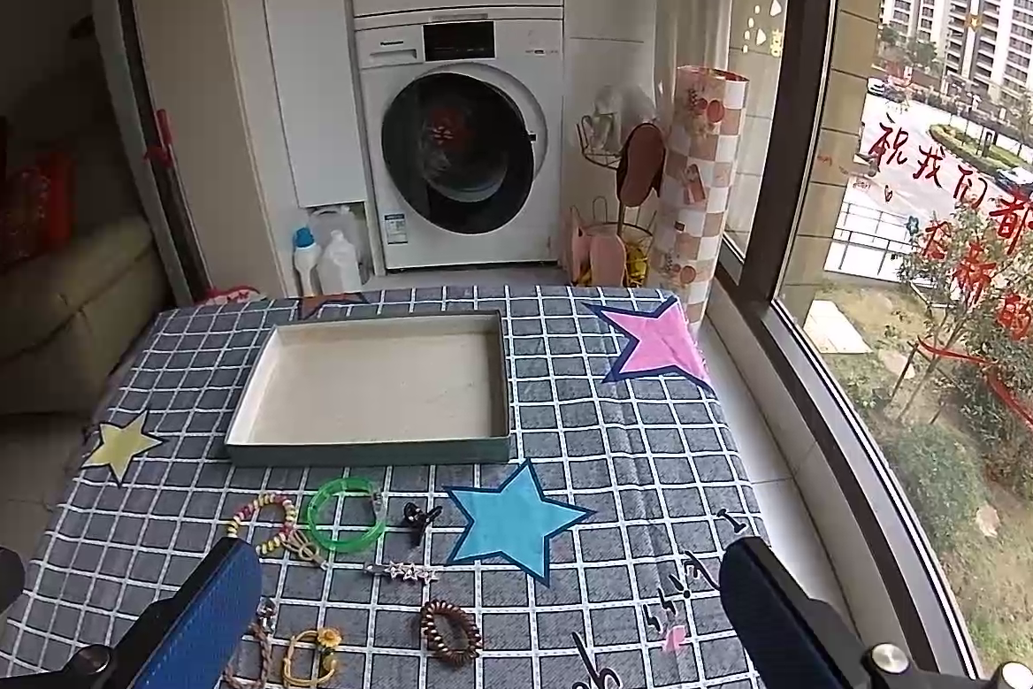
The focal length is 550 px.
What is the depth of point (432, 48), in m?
1.316
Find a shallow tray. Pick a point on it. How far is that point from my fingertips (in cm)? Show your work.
Where the fingertips would meet: at (491, 538), depth ≈ 12.9 cm
Shallow tray: at (337, 393), depth ≈ 60.5 cm
Ahead = object depth − fingertip depth = 60.5 − 12.9 = 47.6 cm
Right of the fingertips ≈ -17.2 cm
Down from the fingertips ≈ -3.1 cm
Distance = √(ahead² + right² + down²) = √(47.6² + (-17.2)² + (-3.1)²) = 50.7 cm
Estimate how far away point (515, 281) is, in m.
1.789
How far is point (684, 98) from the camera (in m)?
1.033
